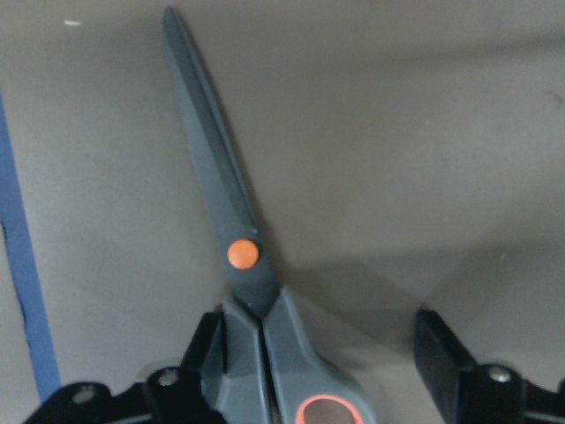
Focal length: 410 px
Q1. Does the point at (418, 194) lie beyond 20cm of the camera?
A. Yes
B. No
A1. B. No

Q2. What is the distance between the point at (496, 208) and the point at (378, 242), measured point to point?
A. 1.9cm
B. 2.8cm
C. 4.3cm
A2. C. 4.3cm

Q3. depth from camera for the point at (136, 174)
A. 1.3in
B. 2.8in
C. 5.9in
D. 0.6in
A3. C. 5.9in

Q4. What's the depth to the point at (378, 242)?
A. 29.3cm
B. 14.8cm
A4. B. 14.8cm

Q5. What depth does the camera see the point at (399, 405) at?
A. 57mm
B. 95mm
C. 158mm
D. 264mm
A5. C. 158mm

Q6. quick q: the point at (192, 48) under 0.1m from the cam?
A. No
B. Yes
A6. A. No

